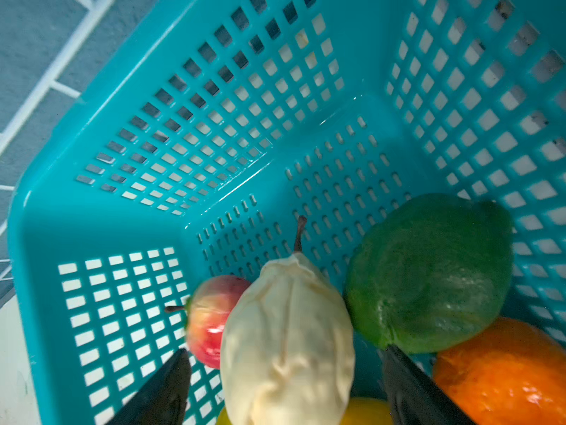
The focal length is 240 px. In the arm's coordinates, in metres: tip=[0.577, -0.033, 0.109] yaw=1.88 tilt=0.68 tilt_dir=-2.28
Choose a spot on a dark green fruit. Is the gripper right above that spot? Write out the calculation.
Dark green fruit: pixel (430, 272)
Spot straight below the gripper: (282, 355)
Offset right in the picture ≈ 0.056 m
Offset up in the picture ≈ 0.031 m
Picture right, in the arm's axes = (cos(yaw), sin(yaw)) = (cos(1.88), sin(1.88)) = (-0.304, 0.953)
Picture up, in the arm's axes = (-sin(yaw), cos(yaw)) = (-0.953, -0.304)
Move = offset right × picture right + offset up × picture up = 0.056 × (-0.304, 0.953) + 0.031 × (-0.953, -0.304) = (-0.047, 0.044) m
Goal = tip + move = (0.577, -0.033) + (-0.047, 0.044) = (0.530, 0.011) m
Length of the move = √((-0.047)² + 0.044²) = 0.064 m
Lined up (within 0.02 m)? 0.064 ≥ 0.02, so no
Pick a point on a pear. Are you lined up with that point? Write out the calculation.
Pear: pixel (287, 331)
Spot straight below the gripper: (282, 355)
Offset right in the picture ≈ 0.000 m
Offset up in the picture ≈ 0.007 m
Picture right, in the arm's axes = (cos(yaw), sin(yaw)) = (cos(1.88), sin(1.88)) = (-0.304, 0.953)
Picture up, in the arm's axes = (-sin(yaw), cos(yaw)) = (-0.953, -0.304)
Move = offset right × picture right + offset up × picture up = 0.000 × (-0.304, 0.953) + 0.007 × (-0.953, -0.304) = (-0.007, -0.002) m
Goal = tip + move = (0.577, -0.033) + (-0.007, -0.002) = (0.570, -0.035) m
Length of the move = √((-0.007)² + (-0.002)²) = 0.007 m
Lined up (within 0.02 m)? 0.007 < 0.02, so yes
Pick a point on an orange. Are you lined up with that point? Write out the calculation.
Orange: pixel (518, 371)
Spot straight below the gripper: (282, 355)
Offset right in the picture ≈ 0.091 m
Offset up in the picture ≈ -0.009 m
Picture right, in the arm's axes = (cos(yaw), sin(yaw)) = (cos(1.88), sin(1.88)) = (-0.304, 0.953)
Picture up, in the arm's axes = (-sin(yaw), cos(yaw)) = (-0.953, -0.304)
Move = offset right × picture right + offset up × picture up = 0.091 × (-0.304, 0.953) + (-0.009) × (-0.953, -0.304) = (-0.019, 0.089) m
Goal = tip + move = (0.577, -0.033) + (-0.019, 0.089) = (0.558, 0.056) m
Length of the move = √((-0.019)² + 0.089²) = 0.091 m
Lined up (within 0.02 m)? 0.091 ≥ 0.02, so no
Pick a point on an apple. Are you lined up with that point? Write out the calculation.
Apple: pixel (211, 319)
Spot straight below the gripper: (282, 355)
Offset right in the picture ≈ -0.060 m
Offset up in the picture ≈ -0.001 m
Picture right, in the arm's axes = (cos(yaw), sin(yaw)) = (cos(1.88), sin(1.88)) = (-0.304, 0.953)
Picture up, in the arm's axes = (-sin(yaw), cos(yaw)) = (-0.953, -0.304)
Move = offset right × picture right + offset up × picture up = -0.060 × (-0.304, 0.953) + (-0.001) × (-0.953, -0.304) = (0.019, -0.057) m
Goal = tip + move = (0.577, -0.033) + (0.019, -0.057) = (0.596, -0.090) m
Length of the move = √(0.019² + (-0.057)²) = 0.060 m
Lined up (within 0.02 m)? 0.060 ≥ 0.02, so no
